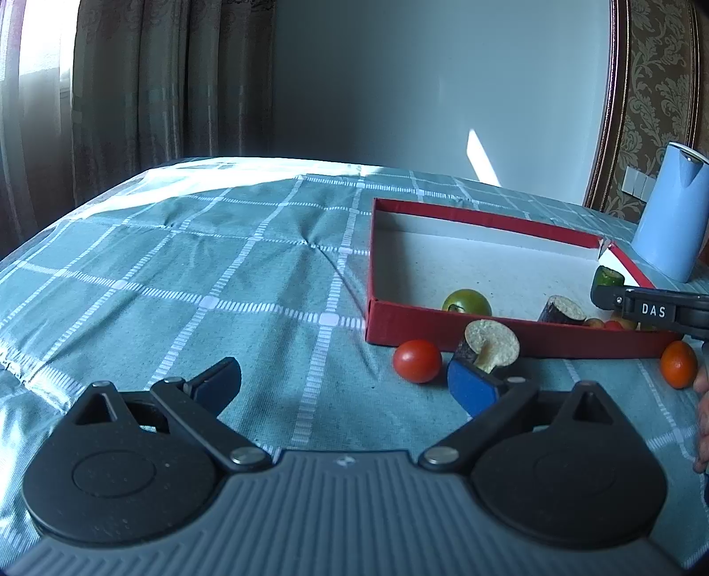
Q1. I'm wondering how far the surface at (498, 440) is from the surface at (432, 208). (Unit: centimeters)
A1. 29.8 cm

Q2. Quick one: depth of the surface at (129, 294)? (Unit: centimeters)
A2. 21.5 cm

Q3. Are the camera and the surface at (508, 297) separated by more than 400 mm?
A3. No

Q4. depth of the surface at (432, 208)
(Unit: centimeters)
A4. 33.6 cm

